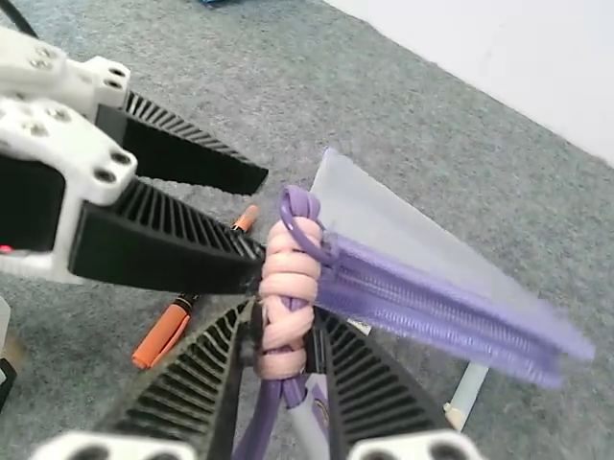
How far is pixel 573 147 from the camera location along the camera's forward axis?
1.532 ft

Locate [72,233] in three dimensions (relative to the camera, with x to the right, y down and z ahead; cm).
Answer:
(-6.7, 0.1, 11.9)

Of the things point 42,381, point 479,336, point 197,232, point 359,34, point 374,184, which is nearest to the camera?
point 197,232

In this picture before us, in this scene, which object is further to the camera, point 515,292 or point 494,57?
point 494,57

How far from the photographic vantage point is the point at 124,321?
0.273 metres

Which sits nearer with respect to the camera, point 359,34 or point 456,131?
point 456,131

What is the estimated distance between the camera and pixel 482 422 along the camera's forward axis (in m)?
0.270

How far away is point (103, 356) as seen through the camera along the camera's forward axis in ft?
0.849

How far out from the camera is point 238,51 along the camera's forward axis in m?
0.471

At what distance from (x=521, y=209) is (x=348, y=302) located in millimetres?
302

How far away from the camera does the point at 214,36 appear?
48.0 cm

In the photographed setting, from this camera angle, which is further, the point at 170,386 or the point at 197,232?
the point at 197,232

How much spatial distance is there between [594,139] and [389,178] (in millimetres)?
245

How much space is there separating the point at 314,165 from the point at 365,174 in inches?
1.83

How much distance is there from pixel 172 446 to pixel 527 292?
0.326 m

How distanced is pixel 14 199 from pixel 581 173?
481 millimetres

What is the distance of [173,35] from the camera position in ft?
1.535

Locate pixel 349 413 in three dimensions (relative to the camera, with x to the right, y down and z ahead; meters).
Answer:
(0.007, 0.037, 0.087)

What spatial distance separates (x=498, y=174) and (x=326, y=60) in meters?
0.226

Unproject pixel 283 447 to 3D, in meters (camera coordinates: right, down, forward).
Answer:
(-0.019, 0.122, 0.245)

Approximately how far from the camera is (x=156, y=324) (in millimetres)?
265

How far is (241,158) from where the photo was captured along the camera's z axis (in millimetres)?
173

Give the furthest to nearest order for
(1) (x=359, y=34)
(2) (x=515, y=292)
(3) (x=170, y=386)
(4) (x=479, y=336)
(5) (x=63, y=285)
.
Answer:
(1) (x=359, y=34), (2) (x=515, y=292), (5) (x=63, y=285), (4) (x=479, y=336), (3) (x=170, y=386)
